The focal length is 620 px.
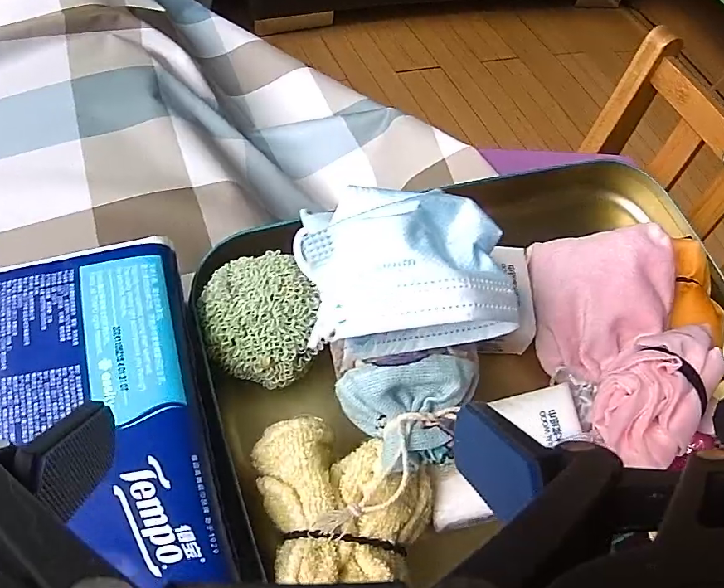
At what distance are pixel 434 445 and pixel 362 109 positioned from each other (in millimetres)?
334

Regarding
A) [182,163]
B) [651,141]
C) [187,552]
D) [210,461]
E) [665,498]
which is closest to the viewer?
[665,498]

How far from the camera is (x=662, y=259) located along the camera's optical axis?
11.46 inches

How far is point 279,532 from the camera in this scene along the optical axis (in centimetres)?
23.7

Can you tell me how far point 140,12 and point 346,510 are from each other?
425mm

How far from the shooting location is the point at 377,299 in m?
0.217

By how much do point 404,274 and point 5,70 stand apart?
362 mm

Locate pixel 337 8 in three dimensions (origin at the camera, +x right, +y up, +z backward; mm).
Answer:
(-35, 525, -1060)

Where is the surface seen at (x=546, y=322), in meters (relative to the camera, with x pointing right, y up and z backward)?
(0.093, -0.015, -0.303)

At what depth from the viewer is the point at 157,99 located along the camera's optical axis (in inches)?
15.30

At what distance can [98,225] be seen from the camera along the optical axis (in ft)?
1.084

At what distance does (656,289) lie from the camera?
29.0cm

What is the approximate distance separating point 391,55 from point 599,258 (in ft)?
2.910

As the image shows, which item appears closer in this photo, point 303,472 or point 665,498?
point 665,498

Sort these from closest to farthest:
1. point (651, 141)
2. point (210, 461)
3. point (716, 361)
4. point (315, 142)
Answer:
point (210, 461) < point (716, 361) < point (315, 142) < point (651, 141)

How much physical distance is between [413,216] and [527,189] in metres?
0.162

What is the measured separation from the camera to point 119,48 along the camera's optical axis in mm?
416

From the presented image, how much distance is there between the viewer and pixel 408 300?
21.5cm

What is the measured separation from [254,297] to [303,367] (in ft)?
0.133

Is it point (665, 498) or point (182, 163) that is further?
point (182, 163)

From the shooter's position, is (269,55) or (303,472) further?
(269,55)

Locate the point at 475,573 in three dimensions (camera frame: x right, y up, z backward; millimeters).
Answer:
(14, -33, -67)

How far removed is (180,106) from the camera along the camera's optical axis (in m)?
0.399
